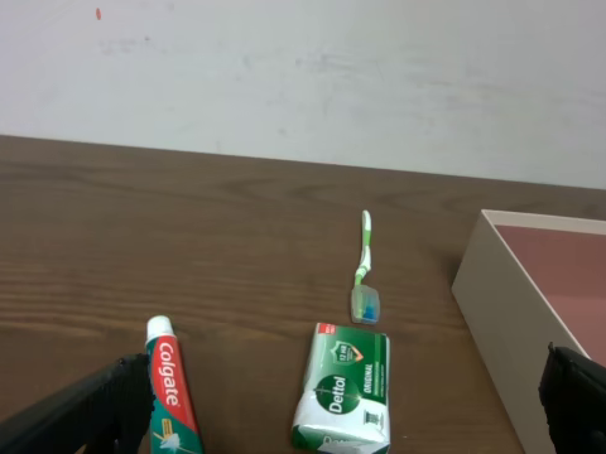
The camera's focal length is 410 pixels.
A mislabeled point sits on the green soap packet at 342,409 although it was supposed to mark the toothpaste tube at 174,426. Is the mistake an offset to the right or left?
right

For the shortest reach from an image edge to the toothpaste tube, should the arm enter from the right or left edge?
left

